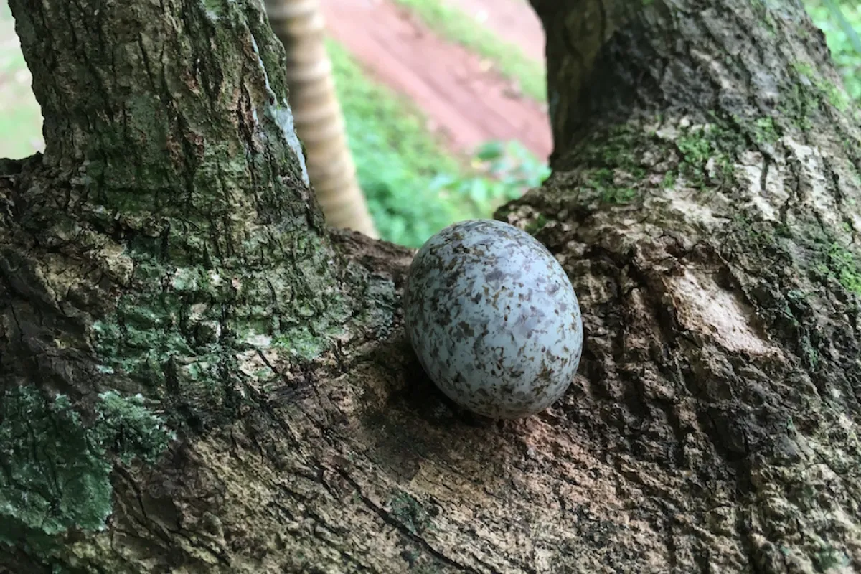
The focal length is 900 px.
Q1. What depth does the camera see the speckled egg located at (x=493, y=319) at? Use centimeters. Reply in plain English.
A1. Relative to the camera, the speckled egg located at (x=493, y=319) sits at a depth of 12.1 cm.

Q2. How much extra depth does the spot at pixel (x=730, y=78) have over the spot at pixel (x=311, y=491)? Use centimeters. Reply in plain English.
A2. The spot at pixel (x=730, y=78) is farther from the camera than the spot at pixel (x=311, y=491) by 4.8 cm.

Q3. Report the depth value at the spot at pixel (x=203, y=131). Use centimeters. Reply in plain English.
A3. The spot at pixel (x=203, y=131) appears at a camera distance of 12.1 cm.

Q4. Compute the depth of the spot at pixel (x=782, y=270) in camera coordinates. Use centimeters. Reply in plain English.
A4. The depth of the spot at pixel (x=782, y=270) is 13.5 cm.

Q5. Distance between the spot at pixel (x=203, y=131) and the speckled egg located at (x=493, y=319) please
Use centimeters. Reply in plain English.
A5. A string stretched from the spot at pixel (x=203, y=131) to the speckled egg located at (x=493, y=319) would measure 4.6 cm.

